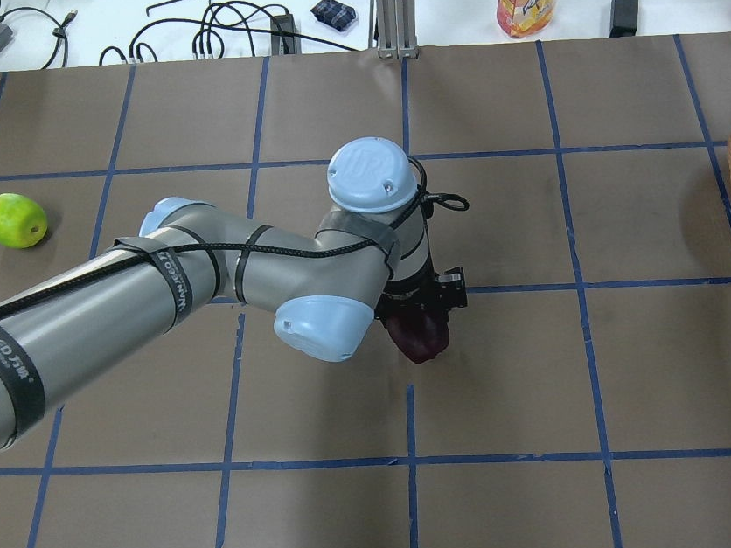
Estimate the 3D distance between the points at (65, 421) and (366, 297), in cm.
55.2
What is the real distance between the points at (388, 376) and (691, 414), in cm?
39.8
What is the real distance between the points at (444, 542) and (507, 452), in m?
0.14
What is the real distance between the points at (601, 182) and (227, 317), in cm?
60.1
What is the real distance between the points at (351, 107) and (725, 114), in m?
0.61
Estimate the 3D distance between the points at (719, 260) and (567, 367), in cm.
27.8
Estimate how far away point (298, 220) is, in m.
0.94
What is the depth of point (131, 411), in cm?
83.2
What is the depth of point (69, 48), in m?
1.24
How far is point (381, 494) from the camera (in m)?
0.77
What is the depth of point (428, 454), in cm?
78.6
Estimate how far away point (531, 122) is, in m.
0.99
